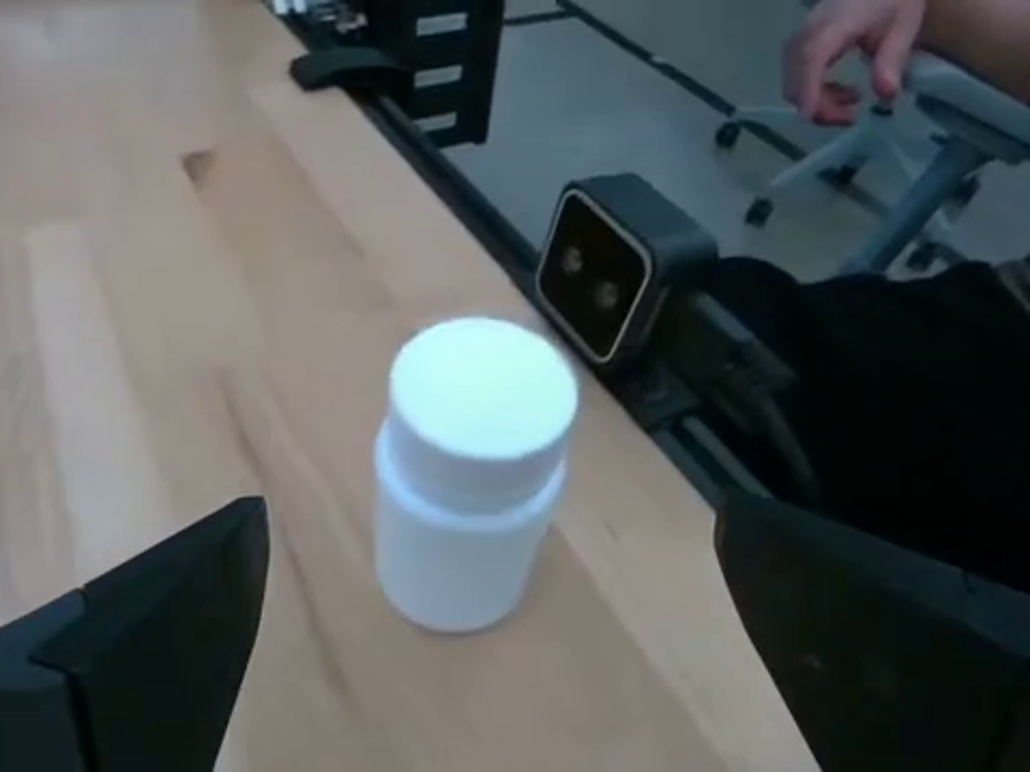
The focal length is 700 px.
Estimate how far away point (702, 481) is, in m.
0.20
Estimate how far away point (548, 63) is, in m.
2.21
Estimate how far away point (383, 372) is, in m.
0.23
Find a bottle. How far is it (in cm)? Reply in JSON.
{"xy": [473, 436], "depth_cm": 12.3}
